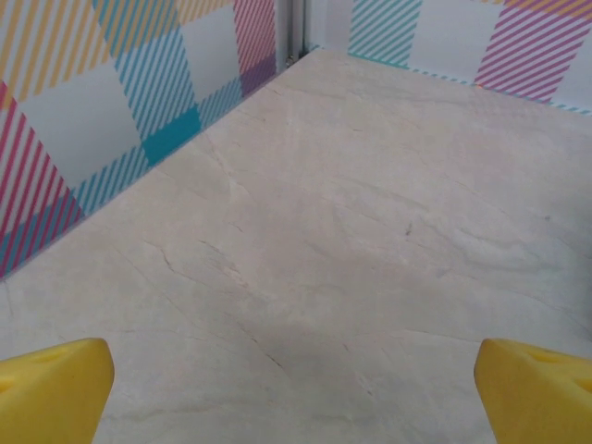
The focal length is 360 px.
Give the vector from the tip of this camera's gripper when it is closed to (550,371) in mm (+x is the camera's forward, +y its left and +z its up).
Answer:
(-21, -51, 6)

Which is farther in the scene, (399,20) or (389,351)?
(399,20)

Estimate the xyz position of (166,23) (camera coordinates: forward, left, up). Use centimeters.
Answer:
(34.5, 11.9, 19.2)

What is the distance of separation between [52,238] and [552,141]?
48.7 cm

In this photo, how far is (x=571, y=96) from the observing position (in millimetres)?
411

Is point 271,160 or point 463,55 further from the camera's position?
point 463,55

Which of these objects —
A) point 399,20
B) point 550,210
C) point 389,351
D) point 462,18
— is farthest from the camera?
point 399,20

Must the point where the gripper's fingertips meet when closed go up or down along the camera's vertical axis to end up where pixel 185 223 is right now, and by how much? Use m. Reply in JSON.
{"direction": "up", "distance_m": 0.035}

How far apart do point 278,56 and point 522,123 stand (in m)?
0.329

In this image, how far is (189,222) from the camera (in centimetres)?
28.4

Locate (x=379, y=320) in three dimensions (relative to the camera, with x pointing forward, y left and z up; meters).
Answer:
(0.228, -0.056, -0.061)

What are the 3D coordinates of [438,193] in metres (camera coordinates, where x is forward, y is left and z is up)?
(0.306, -0.125, 0.025)

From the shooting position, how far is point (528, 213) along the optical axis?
29.0 centimetres

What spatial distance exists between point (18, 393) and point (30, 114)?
0.921 ft

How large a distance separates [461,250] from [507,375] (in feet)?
0.655

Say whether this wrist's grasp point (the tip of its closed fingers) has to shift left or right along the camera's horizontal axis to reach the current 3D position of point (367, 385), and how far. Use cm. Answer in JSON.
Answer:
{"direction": "right", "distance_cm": 4.2}

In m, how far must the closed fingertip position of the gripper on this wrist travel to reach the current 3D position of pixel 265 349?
0.130

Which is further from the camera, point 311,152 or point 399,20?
point 399,20

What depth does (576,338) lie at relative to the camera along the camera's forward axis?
219 millimetres

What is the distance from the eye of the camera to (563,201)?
0.982 feet

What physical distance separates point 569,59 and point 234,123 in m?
0.370

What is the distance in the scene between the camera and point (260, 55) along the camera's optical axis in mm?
487

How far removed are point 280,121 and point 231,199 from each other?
0.405ft

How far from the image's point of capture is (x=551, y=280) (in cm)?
24.7

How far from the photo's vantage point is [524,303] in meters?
0.235

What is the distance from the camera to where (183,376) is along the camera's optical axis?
205 mm

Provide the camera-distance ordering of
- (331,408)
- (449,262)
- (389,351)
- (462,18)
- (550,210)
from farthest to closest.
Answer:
1. (462,18)
2. (550,210)
3. (449,262)
4. (389,351)
5. (331,408)
